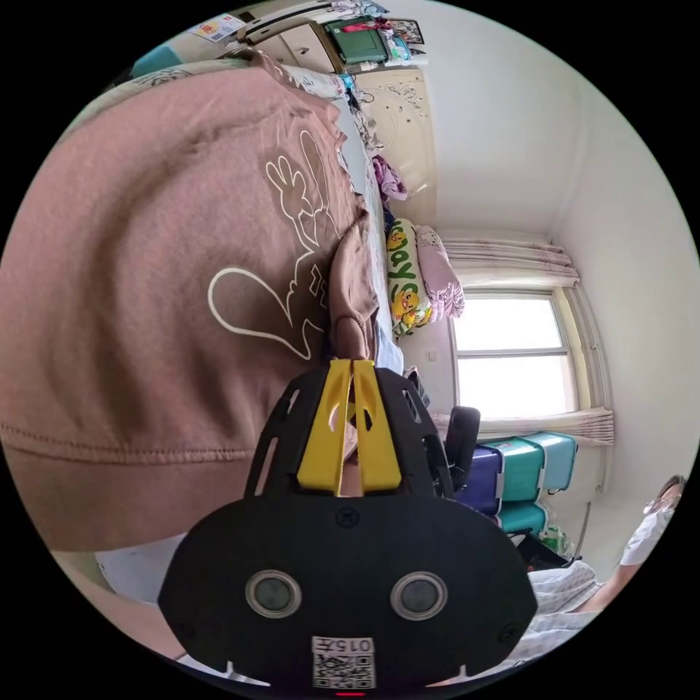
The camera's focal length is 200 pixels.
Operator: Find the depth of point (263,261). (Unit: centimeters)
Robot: Maybe 14.2cm.
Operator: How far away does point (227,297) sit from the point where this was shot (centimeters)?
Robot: It's roughly 10.7cm from the lens.
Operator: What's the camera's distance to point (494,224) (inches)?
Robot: 65.6in from the camera.
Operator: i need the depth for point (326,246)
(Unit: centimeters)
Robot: It's roughly 26.9cm from the lens.
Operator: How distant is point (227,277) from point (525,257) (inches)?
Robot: About 98.3in, straight-line.
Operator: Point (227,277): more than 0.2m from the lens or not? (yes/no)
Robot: no
